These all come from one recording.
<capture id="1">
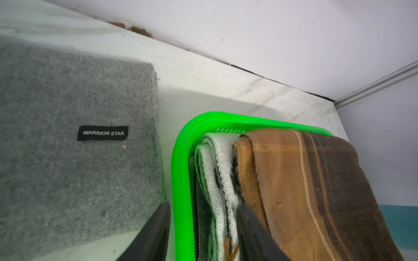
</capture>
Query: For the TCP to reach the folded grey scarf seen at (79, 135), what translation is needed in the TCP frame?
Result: 14.4 centimeters to the left, 0.7 centimeters up, 8.2 centimeters forward.
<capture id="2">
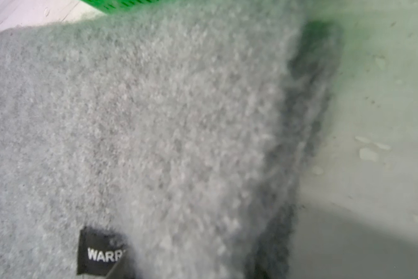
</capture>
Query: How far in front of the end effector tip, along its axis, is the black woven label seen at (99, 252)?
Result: About 0.7 centimeters.
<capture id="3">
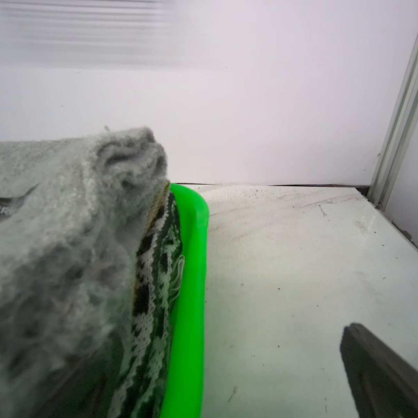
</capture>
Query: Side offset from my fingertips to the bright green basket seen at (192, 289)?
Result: 2.5 centimeters to the left.
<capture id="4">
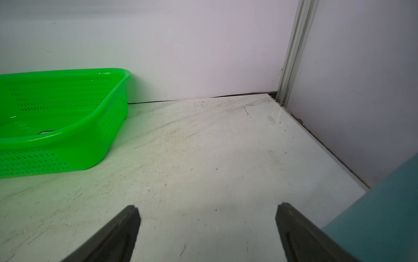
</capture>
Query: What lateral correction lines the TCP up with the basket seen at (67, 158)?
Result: 22.4 centimeters to the left.
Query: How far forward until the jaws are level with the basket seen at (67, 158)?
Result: About 12.5 centimeters.
